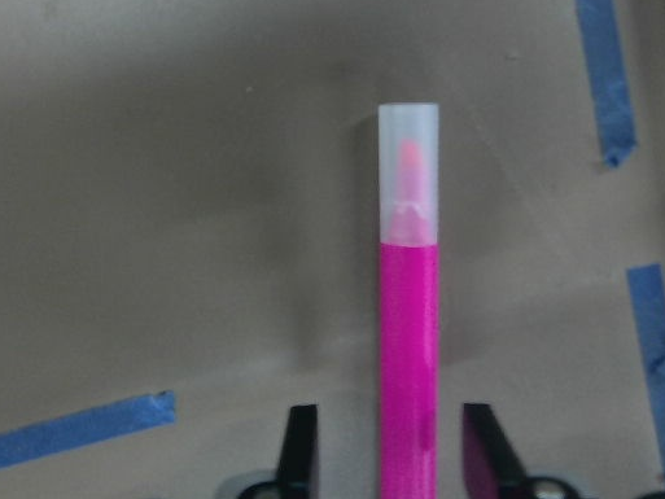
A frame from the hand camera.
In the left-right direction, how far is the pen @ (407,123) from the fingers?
I'd say 0.004 m to the right.

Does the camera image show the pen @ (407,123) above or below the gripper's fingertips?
In the camera image, the pen @ (407,123) is above the gripper's fingertips.

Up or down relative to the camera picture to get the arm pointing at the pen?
Up, in the camera frame.

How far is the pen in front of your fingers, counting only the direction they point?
0.006 m from the fingertips.

